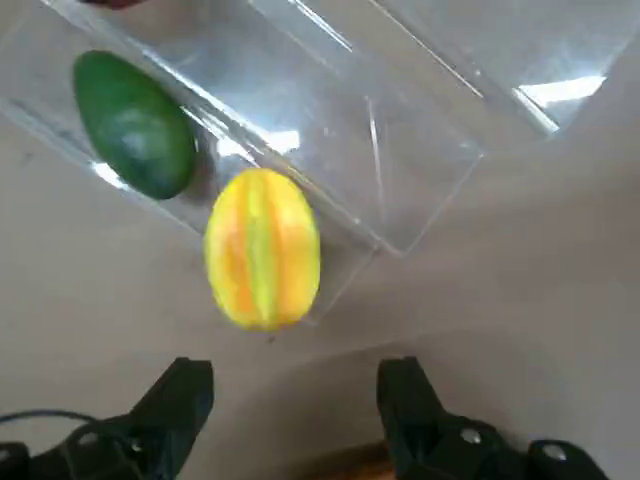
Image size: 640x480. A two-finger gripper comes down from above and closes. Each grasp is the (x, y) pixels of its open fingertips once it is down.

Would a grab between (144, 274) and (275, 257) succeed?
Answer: No

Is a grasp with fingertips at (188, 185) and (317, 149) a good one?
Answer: No

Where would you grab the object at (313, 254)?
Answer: [[195, 255], [331, 241]]

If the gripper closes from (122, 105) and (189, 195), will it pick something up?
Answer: No

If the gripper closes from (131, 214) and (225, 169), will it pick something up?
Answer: No

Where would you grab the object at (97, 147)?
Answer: [[84, 147], [202, 105]]

